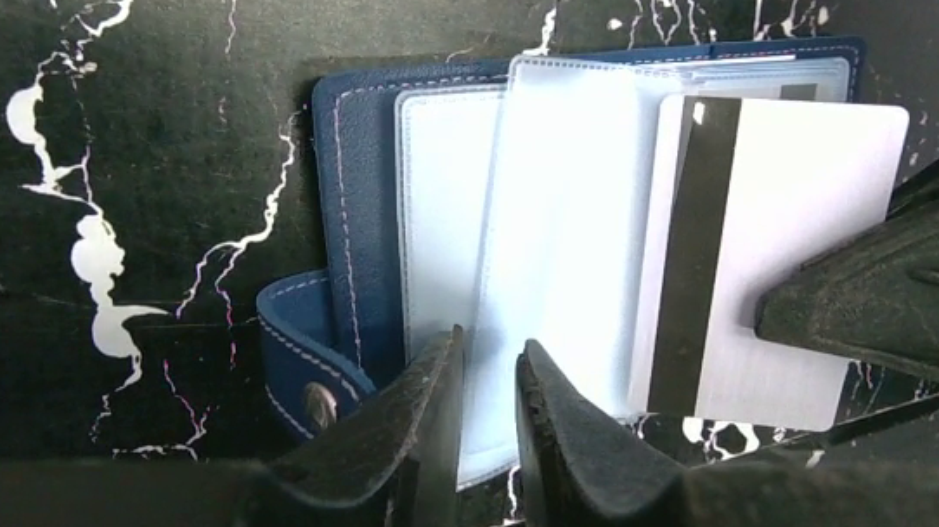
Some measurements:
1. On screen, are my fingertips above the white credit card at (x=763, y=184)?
No.
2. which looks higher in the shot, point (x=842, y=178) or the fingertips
Point (x=842, y=178).
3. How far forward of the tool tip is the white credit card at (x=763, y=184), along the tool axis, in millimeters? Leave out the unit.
37
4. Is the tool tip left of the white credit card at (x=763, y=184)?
Yes.
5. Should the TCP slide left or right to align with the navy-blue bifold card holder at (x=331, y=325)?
left
